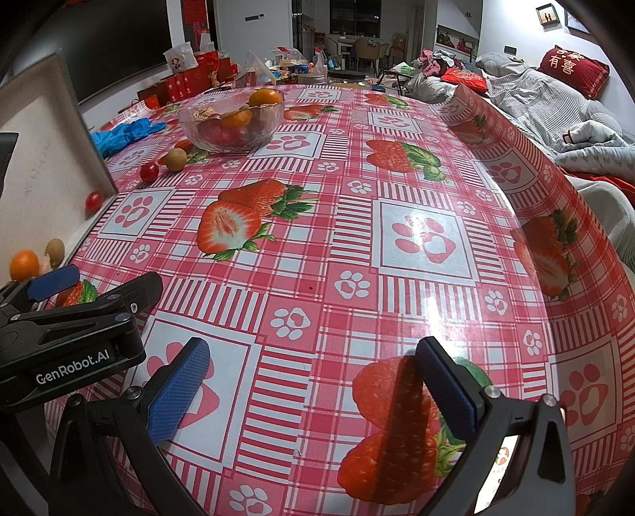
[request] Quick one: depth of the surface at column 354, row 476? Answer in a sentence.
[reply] It's 7.7 centimetres away.
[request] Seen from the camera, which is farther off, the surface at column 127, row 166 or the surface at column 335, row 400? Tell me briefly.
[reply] Looks like the surface at column 127, row 166.
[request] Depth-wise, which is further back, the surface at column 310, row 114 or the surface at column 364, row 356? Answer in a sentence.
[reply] The surface at column 310, row 114 is further.
